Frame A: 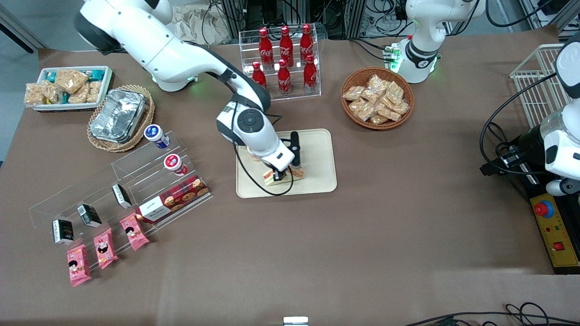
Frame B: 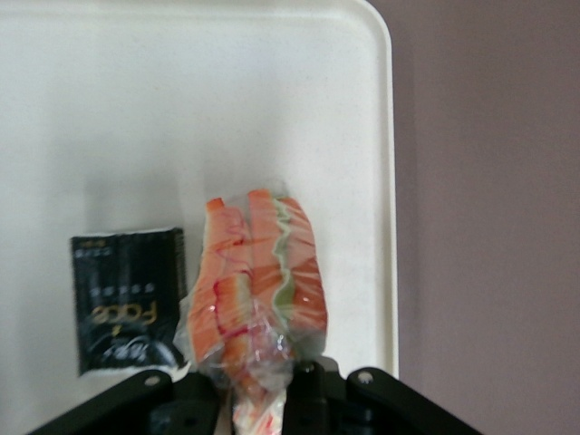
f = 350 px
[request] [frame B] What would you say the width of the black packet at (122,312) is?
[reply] I'd estimate 2.1 in.
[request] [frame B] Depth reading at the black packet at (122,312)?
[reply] I'd estimate 6.9 in.
